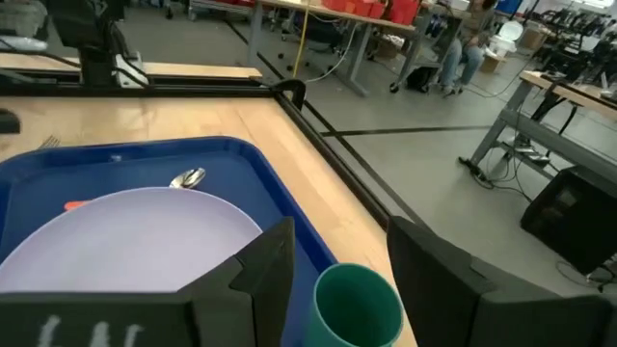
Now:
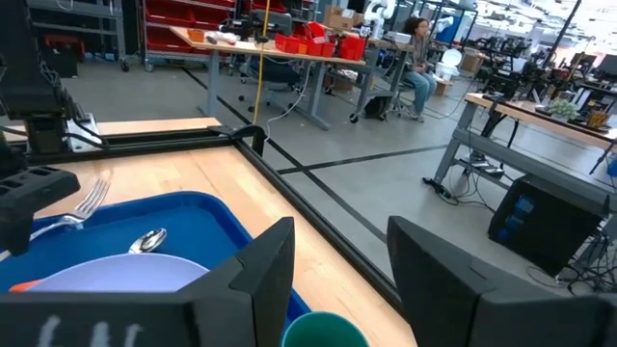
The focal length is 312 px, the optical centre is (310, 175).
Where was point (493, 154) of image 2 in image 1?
[541, 140]
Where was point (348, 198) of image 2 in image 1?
[378, 168]
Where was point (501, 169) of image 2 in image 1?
[547, 157]
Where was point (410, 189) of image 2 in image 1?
[444, 167]
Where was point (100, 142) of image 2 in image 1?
[146, 80]
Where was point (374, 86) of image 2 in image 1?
[420, 55]
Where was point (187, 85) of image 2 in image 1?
[228, 37]
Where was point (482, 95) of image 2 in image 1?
[541, 75]
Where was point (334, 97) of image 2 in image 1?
[375, 64]
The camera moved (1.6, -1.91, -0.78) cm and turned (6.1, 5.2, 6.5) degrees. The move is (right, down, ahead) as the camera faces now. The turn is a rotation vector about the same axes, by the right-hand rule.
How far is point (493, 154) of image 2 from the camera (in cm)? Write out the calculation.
In image 1: (541, 140)
Lens distortion: small
Corrected for the turn = (541, 140) rotated by (-6.1, -5.2, -6.5) degrees = (495, 152)
Shift in x = 495 − 493 = 2 px, too small to triangulate
Estimated depth ≈ 238.3 cm
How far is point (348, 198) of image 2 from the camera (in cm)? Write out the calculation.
In image 1: (378, 168)
Lens distortion: small
Corrected for the turn = (378, 168) rotated by (-6.1, -5.2, -6.5) degrees = (350, 195)
Shift in y = 195 − 198 = -3 px, too small to triangulate
Estimated depth ≈ 231.6 cm
